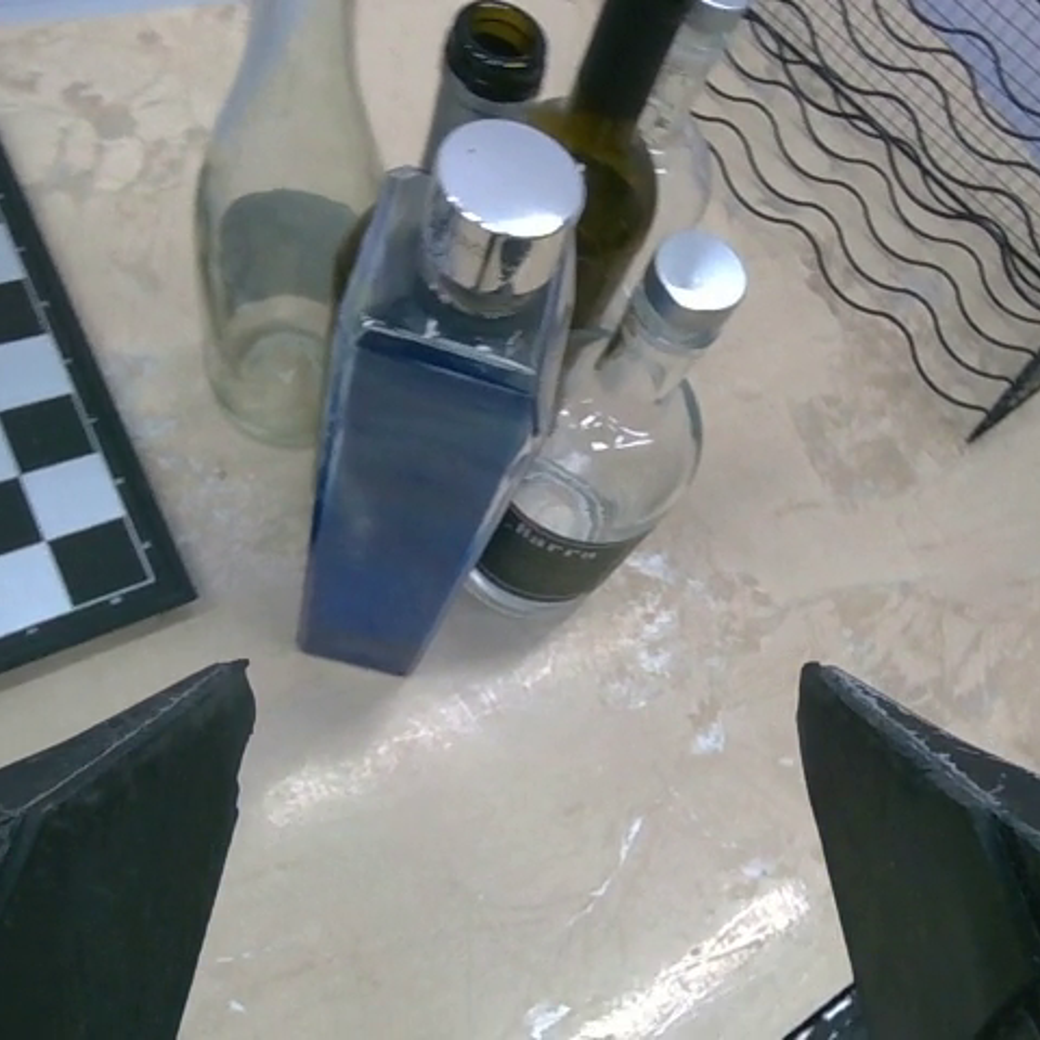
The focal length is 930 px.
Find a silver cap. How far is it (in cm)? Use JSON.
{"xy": [503, 172], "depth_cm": 20.5}
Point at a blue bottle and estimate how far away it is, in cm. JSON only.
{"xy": [447, 352], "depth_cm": 22.5}
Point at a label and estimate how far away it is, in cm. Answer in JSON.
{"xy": [542, 564], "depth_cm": 42.5}
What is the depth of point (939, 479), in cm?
62.5
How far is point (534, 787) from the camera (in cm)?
46.6
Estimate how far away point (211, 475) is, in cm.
48.0
